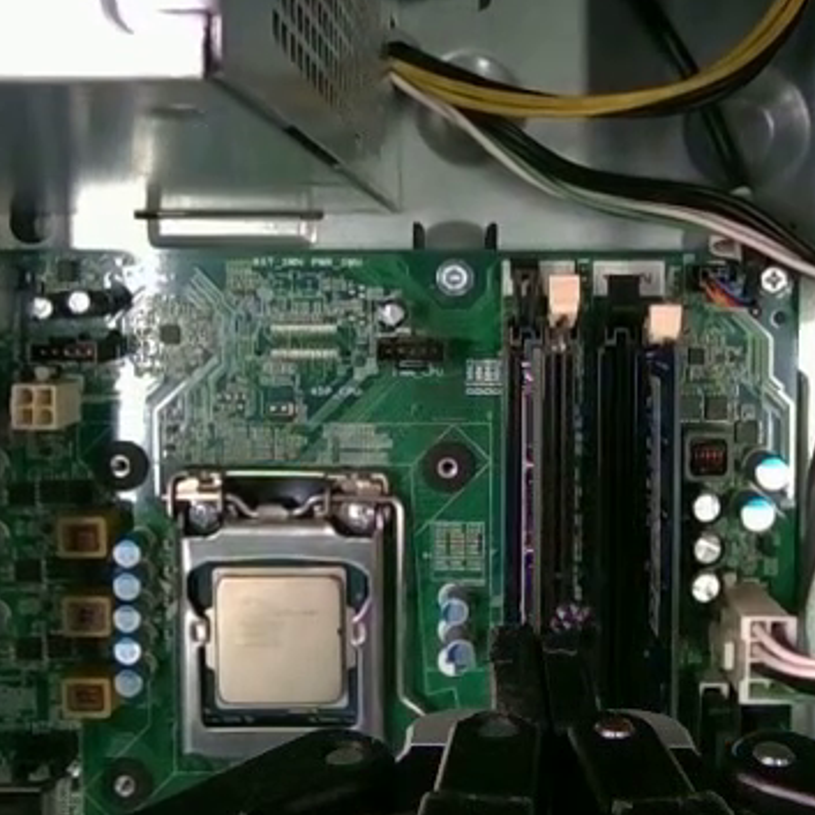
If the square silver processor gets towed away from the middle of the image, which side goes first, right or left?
left
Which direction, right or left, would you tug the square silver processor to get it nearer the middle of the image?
right
